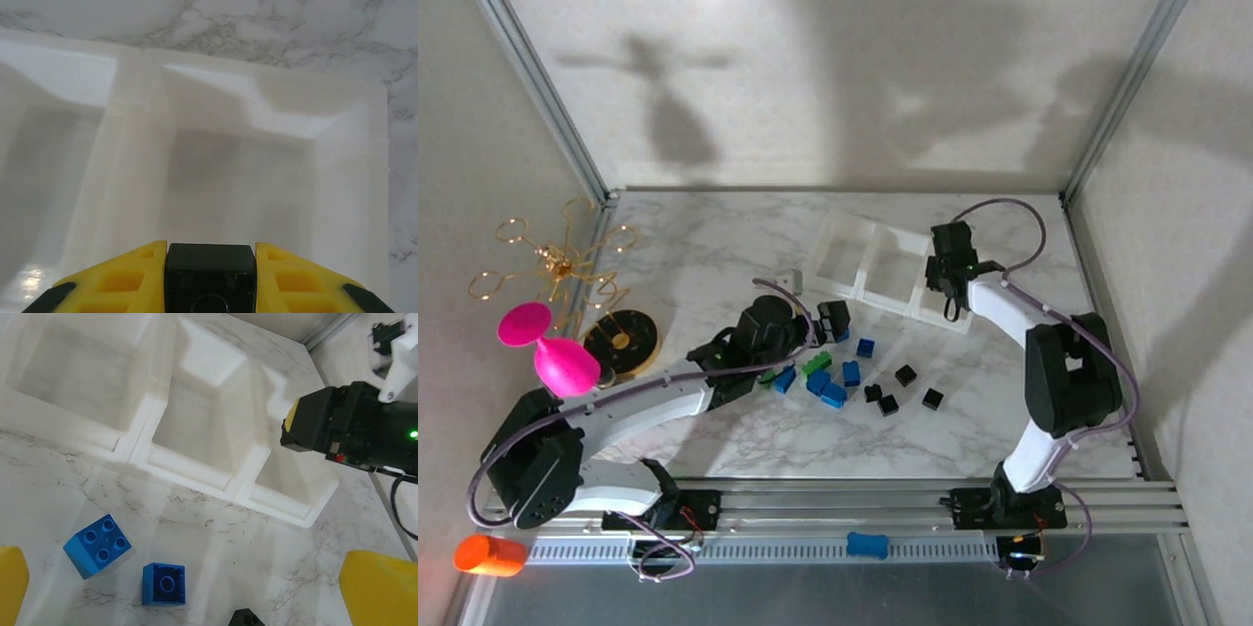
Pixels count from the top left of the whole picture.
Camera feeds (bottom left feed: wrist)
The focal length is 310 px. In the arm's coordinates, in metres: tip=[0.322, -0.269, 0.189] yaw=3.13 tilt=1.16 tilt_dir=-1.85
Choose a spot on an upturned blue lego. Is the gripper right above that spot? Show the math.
Upturned blue lego: pixel (164, 584)
Going straight down, the gripper lands at: (52, 619)
Offset right in the image ≈ 0.081 m
Offset up in the image ≈ 0.032 m
Image right, in the arm's axes = (cos(yaw), sin(yaw)) = (cos(3.13), sin(3.13)) = (-1.000, 0.012)
Image up, in the arm's axes = (-sin(yaw), cos(yaw)) = (-0.012, -1.000)
Move = offset right · image right + offset up · image up = 0.081 · (-1.000, 0.012) + 0.032 · (-0.012, -1.000) = (-0.081, -0.031) m
New position = tip + move = (0.322, -0.269) + (-0.081, -0.031) = (0.241, -0.300) m
Length of the move = √((-0.081)² + (-0.031)²) = 0.087 m
Lined up (within 0.02 m)? 0.087 ≥ 0.02, so no
